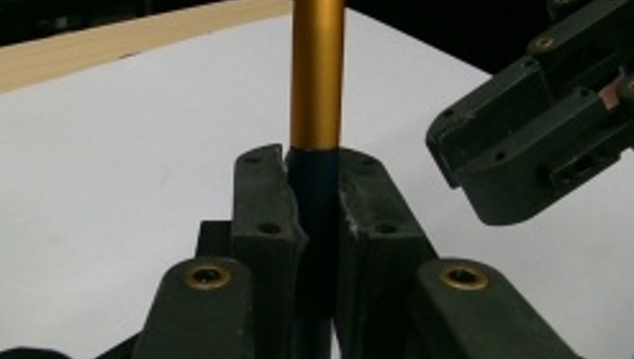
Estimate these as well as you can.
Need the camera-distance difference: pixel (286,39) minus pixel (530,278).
Around 19.5 centimetres.

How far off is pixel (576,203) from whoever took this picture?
Around 38.8 centimetres.

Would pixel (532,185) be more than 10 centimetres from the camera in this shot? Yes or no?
Yes.

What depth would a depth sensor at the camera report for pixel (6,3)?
Around 99.8 centimetres.

